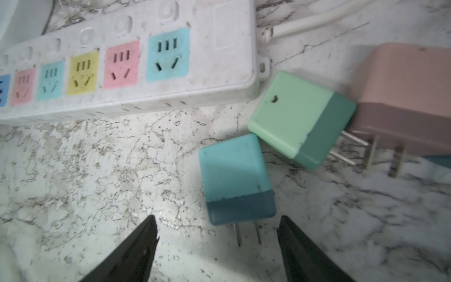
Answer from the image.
Among the pink plug at x=402, y=98 and the teal plug at x=236, y=178, the end effector's fingertips are closer to the teal plug.
Aligning the TCP with the mint plug at x=297, y=116 requires a shift to the right.
For the arm to point straight at the mint plug at x=297, y=116, its up/down shift in the gripper's own frame is 0.057 m up.
The approach-axis offset between the TCP and the mint plug at x=297, y=116 is 0.024 m.
